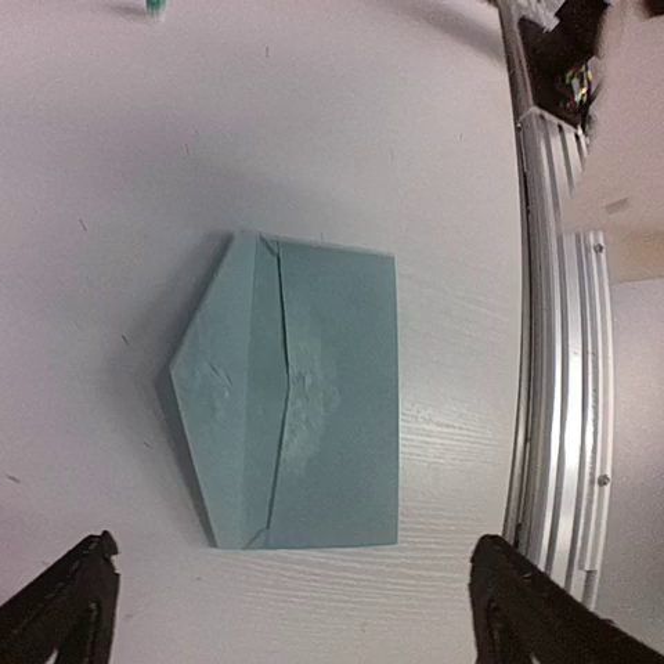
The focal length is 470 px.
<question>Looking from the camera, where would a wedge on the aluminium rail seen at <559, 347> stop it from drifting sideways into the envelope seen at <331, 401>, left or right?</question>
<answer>left</answer>
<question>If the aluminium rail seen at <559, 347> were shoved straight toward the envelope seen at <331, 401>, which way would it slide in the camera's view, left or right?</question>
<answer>left</answer>
